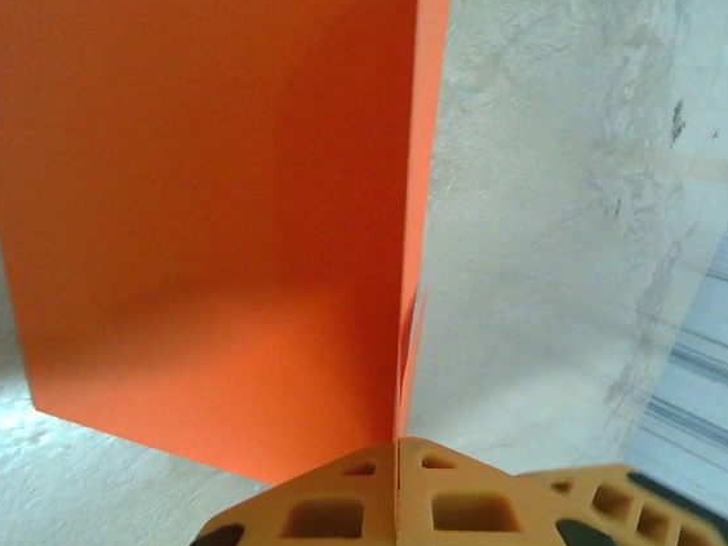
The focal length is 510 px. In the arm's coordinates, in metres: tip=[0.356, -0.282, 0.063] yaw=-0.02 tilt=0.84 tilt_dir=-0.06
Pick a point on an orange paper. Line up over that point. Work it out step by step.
Orange paper: at (208, 143)
Going straight down, the gripper lands at: (303, 398)
Offset right in the image ≈ -0.008 m
Offset up in the image ≈ 0.056 m
Image right, in the arm's axes = (cos(yaw), sin(yaw)) = (cos(-0.02), sin(-0.02)) = (1.000, -0.020)
Image up, in the arm's axes = (-sin(yaw), cos(yaw)) = (0.020, 1.000)
Move = offset right × image right + offset up × image up = -0.008 × (1.000, -0.020) + 0.056 × (0.020, 1.000) = (-0.007, 0.056) m
Goal = tip + move = (0.356, -0.282) + (-0.007, 0.056) = (0.349, -0.226) m
Distance to move = √((-0.007)² + 0.056²) = 0.056 m
Lined up to begin with (within 0.02 m)? 0.056 ≥ 0.02, so no
